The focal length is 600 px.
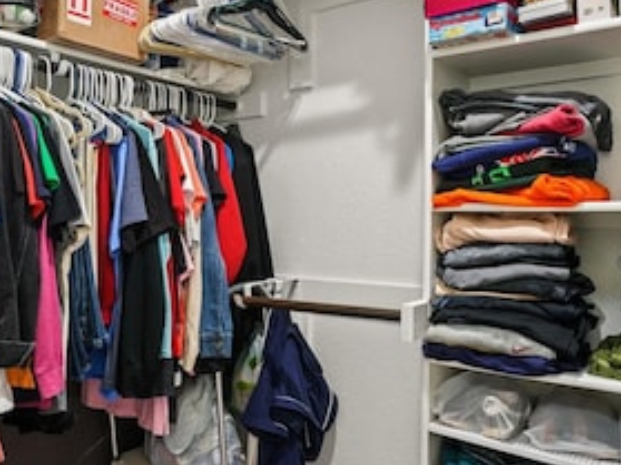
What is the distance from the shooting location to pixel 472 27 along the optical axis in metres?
1.42

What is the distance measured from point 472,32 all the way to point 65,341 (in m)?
1.24

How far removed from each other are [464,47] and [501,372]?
2.56ft

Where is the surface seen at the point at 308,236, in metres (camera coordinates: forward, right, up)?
(2.14, -0.01, -0.01)

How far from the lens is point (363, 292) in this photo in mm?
2009

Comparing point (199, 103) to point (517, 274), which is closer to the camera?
point (517, 274)

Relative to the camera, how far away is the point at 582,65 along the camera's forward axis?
1.61 m

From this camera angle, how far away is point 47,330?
1.44m

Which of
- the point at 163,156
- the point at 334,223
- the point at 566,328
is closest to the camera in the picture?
the point at 566,328

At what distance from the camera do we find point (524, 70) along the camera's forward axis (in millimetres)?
1678

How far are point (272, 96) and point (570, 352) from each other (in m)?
1.33

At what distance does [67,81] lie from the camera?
1.88 metres

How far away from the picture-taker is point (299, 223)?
216cm

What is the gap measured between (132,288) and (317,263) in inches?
27.6

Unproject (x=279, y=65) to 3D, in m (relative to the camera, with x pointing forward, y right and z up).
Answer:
(2.17, -0.12, 0.61)

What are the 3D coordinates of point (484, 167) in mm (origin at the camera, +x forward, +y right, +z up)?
(1482, 419, 160)

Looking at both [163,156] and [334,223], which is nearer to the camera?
[163,156]

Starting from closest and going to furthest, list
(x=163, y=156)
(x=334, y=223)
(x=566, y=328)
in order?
(x=566, y=328) → (x=163, y=156) → (x=334, y=223)

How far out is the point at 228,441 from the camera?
1930mm

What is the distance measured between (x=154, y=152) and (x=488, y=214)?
0.93m

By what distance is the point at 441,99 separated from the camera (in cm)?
156

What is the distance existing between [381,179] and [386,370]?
62cm
